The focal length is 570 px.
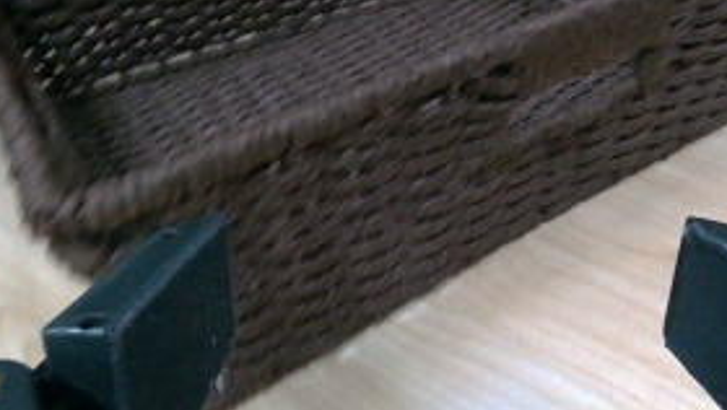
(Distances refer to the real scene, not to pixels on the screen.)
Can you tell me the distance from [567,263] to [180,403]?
0.732 feet

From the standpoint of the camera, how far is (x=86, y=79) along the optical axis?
1.208 feet

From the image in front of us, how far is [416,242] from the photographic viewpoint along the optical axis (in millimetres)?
225

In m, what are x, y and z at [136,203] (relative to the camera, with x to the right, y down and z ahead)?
(-0.054, 0.000, 0.139)

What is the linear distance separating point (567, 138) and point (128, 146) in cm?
24.6

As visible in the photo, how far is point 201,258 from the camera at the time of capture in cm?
8.4

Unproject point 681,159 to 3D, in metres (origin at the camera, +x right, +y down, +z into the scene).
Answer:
(0.182, -0.026, 0.313)

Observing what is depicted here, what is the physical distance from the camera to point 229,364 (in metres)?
0.205

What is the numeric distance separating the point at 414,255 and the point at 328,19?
269 millimetres

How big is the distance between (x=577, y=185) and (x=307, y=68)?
203mm

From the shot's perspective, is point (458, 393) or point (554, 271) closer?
point (458, 393)

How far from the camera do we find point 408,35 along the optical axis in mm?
421

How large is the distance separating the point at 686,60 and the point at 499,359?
0.540ft

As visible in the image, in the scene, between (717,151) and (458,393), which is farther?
(717,151)

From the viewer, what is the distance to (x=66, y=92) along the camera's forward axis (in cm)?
36.7

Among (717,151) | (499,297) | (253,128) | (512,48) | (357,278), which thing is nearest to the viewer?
(253,128)

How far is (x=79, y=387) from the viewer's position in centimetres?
6.5

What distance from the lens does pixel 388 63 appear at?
0.396 m

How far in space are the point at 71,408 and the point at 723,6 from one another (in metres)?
0.286

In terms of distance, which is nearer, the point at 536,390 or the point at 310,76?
the point at 536,390

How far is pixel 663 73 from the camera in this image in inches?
9.93

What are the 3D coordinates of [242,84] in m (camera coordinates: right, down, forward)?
(-0.080, -0.080, 0.383)

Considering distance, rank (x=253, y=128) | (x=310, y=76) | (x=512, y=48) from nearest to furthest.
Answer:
(x=253, y=128)
(x=512, y=48)
(x=310, y=76)
